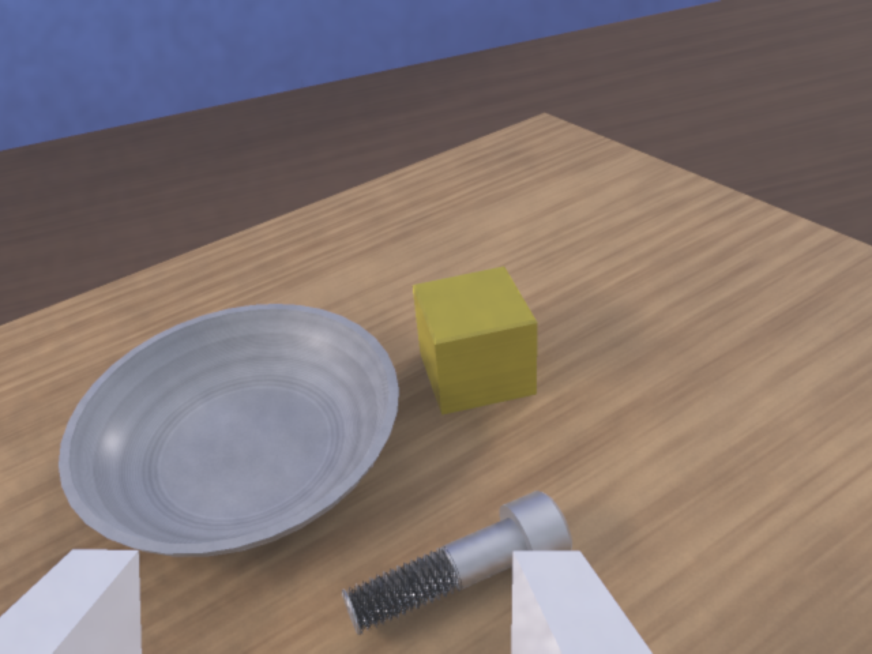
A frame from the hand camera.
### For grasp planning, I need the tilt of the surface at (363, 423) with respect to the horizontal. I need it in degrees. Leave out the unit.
40

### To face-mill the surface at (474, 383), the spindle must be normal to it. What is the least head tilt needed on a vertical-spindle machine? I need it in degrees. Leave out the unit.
90

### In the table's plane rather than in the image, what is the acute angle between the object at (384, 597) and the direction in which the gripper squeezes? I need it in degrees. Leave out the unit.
22

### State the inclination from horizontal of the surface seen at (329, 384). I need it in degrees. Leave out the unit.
32

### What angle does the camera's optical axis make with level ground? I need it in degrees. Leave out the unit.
39

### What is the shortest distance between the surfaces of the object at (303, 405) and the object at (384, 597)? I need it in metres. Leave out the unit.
0.019

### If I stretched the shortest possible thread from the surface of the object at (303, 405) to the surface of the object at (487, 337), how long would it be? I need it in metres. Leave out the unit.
0.013

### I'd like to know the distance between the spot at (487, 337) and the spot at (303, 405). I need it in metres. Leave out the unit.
0.069

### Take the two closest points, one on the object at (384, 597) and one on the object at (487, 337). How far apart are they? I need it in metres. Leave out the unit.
0.046

